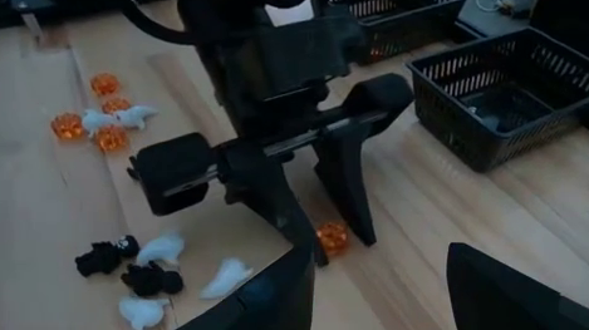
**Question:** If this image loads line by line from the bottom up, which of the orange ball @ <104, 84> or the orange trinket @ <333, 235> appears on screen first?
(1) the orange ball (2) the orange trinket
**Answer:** (2) the orange trinket

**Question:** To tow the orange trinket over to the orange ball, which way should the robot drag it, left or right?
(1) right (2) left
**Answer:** (2) left

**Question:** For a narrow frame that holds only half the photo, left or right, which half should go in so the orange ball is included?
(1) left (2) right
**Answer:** (1) left

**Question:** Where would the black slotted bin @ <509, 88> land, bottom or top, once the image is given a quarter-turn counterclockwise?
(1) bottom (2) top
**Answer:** (2) top

